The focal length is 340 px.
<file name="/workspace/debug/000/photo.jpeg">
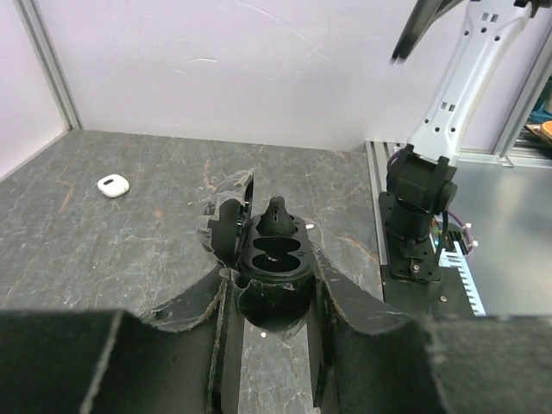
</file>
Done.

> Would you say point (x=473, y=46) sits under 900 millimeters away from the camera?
yes
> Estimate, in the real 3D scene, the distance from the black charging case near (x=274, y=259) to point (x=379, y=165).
638 millimeters
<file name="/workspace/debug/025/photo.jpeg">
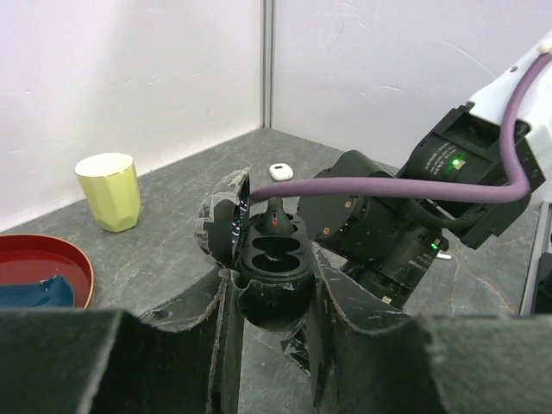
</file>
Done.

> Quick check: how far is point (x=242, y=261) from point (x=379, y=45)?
784 millimeters
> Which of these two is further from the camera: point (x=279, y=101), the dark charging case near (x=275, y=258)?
point (x=279, y=101)
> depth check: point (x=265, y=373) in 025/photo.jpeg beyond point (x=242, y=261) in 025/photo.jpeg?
no
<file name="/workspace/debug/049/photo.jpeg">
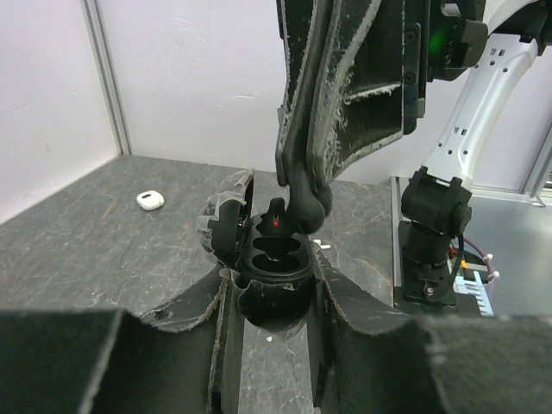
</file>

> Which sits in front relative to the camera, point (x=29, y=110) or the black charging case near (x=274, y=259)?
the black charging case near (x=274, y=259)
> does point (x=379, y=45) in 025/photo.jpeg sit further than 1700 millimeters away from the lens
no
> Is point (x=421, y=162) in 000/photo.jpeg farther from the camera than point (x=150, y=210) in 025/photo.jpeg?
no
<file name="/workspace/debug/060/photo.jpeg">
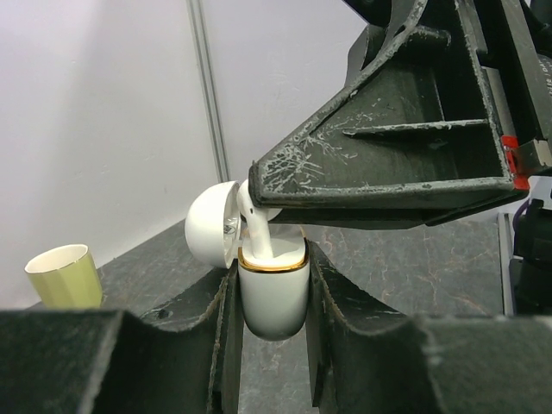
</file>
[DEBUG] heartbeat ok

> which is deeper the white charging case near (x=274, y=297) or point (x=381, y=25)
point (x=381, y=25)
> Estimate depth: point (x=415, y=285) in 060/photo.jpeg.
529 millimeters
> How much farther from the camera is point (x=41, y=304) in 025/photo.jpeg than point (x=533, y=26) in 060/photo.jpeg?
232 millimeters
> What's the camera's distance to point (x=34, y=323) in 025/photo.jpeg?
34 millimeters
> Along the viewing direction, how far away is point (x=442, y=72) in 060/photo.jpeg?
125 millimeters
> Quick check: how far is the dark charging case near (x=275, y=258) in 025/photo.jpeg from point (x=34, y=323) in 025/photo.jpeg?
92 millimeters
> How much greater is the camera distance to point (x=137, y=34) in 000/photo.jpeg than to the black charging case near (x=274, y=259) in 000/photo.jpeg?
584 millimeters
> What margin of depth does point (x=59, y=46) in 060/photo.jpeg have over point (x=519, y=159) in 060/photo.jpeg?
504 millimeters
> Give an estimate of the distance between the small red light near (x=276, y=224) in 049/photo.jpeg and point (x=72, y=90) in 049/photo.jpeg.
847 millimeters
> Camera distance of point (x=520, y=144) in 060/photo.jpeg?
115 millimeters
